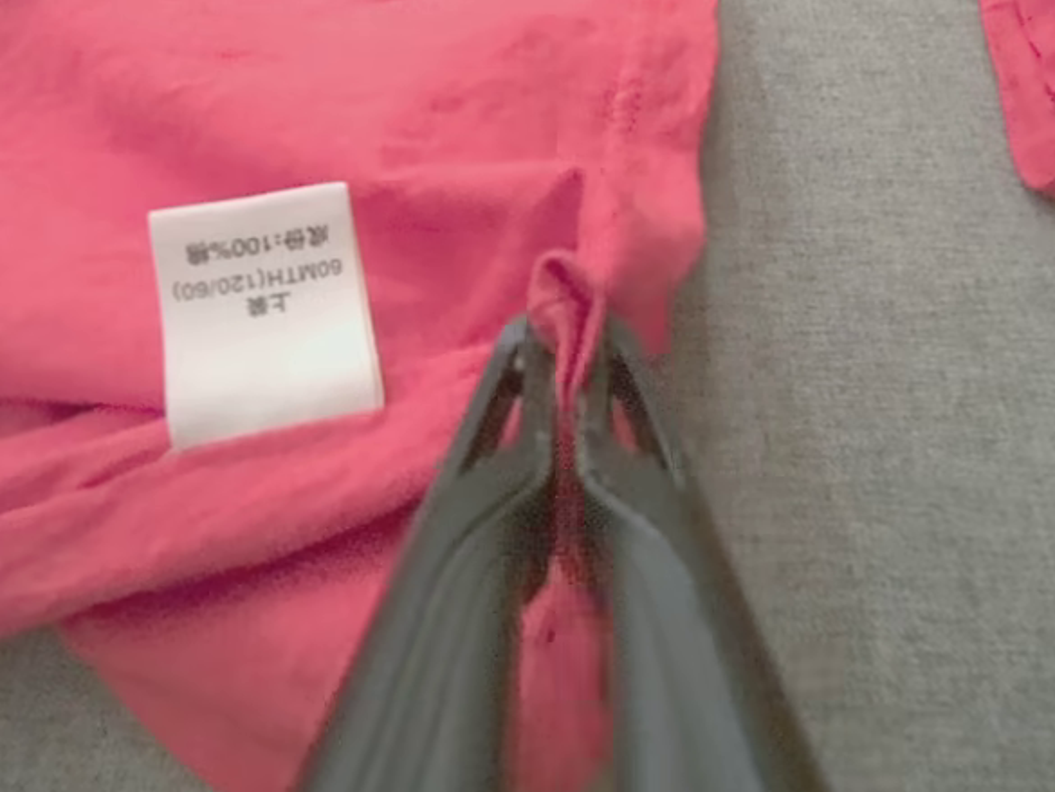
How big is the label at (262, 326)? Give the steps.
Physical size ≈ 3.0 cm
Endpoints: (241, 199), (279, 427)
Size in the image = √((279 - 241)² + (427 - 199)²) = 231 px
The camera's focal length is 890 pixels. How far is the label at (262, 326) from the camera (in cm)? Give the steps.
Distance from the camera = focal length · physical size / size in the image = 890 · 3.0 / 231 = 11.6 cm
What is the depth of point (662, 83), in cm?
16.2
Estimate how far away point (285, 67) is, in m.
0.176
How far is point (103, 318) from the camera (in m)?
0.137
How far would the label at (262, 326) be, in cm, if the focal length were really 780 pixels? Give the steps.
Distance from the camera = focal length · physical size / size in the image = 780 · 3.0 / 231 = 10.1 cm
